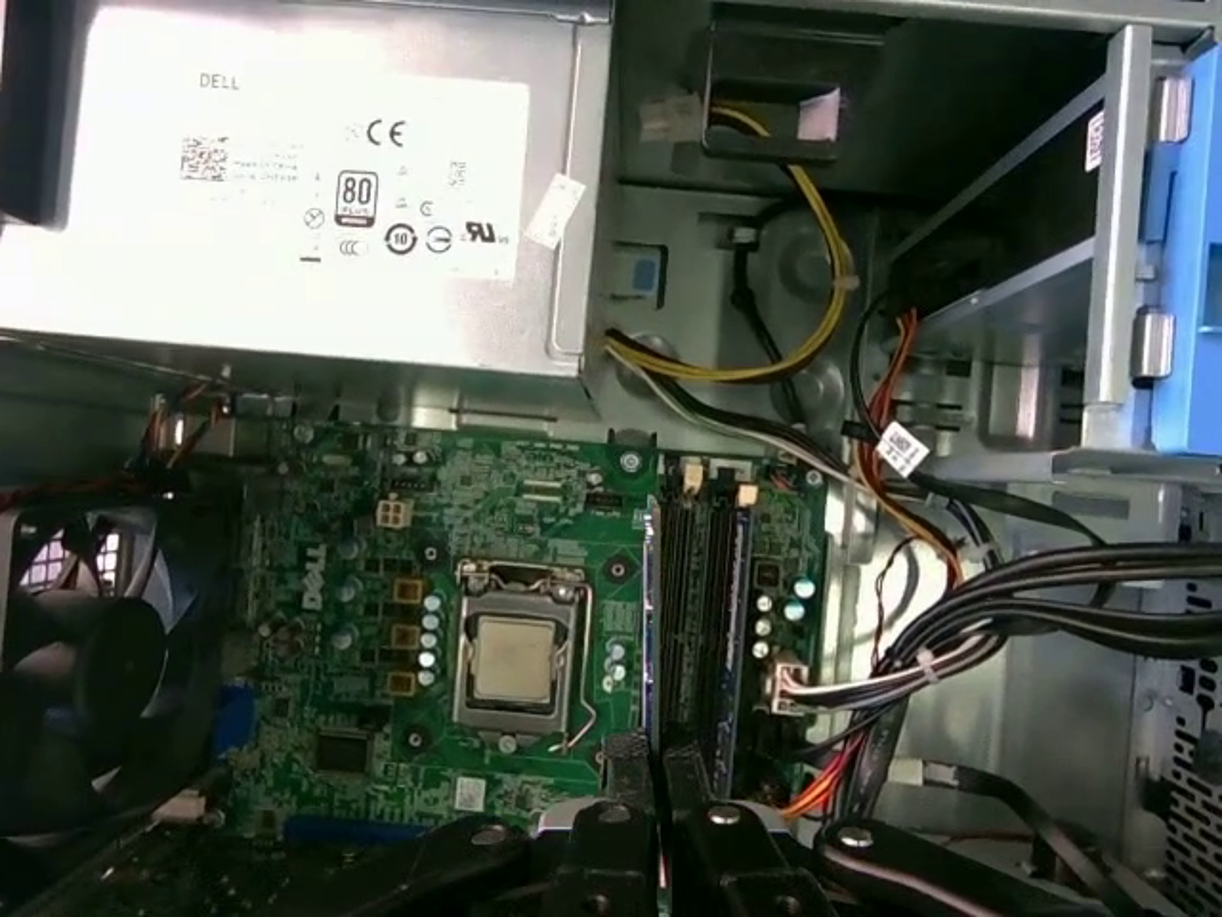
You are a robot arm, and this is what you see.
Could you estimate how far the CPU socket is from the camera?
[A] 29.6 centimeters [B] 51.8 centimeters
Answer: A
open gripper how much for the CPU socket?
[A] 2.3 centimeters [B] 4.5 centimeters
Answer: B
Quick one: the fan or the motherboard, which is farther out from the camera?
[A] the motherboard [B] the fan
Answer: A
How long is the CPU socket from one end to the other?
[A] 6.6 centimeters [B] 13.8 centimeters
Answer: A
